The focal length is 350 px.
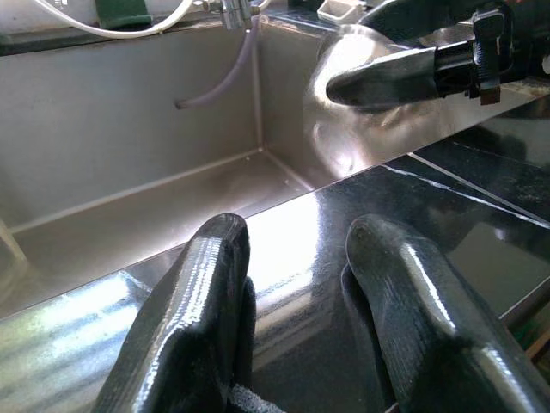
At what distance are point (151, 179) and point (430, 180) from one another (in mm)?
498

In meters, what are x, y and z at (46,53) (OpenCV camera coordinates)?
(-0.274, -0.180, 0.404)

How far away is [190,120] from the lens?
0.547 metres

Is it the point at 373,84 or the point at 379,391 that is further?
the point at 373,84

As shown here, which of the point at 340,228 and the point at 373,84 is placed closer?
the point at 340,228

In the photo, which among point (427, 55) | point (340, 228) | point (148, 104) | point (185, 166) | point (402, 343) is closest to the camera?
point (402, 343)

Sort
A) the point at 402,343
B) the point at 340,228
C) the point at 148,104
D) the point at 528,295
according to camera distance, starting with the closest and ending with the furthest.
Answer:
the point at 402,343 < the point at 528,295 < the point at 340,228 < the point at 148,104

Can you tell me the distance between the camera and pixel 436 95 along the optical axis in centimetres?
17.5

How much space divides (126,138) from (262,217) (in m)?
0.447

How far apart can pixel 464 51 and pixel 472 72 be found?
0.011m

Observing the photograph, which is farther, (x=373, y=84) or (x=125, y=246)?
(x=125, y=246)

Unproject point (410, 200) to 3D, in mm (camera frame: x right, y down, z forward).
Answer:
(53, -2, 138)

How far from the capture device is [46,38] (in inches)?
15.73

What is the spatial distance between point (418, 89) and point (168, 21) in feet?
1.311

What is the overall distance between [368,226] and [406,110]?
0.134 meters

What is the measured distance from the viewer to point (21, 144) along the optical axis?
439 millimetres

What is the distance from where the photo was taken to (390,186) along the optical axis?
0.147m

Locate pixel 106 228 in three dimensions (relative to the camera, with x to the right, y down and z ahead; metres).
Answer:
(-0.249, 0.033, 0.495)

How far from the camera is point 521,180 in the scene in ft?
0.488

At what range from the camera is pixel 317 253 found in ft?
0.382

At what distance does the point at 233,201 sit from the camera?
54.2 centimetres

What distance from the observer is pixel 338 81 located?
188 mm

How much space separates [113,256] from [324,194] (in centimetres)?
39.8
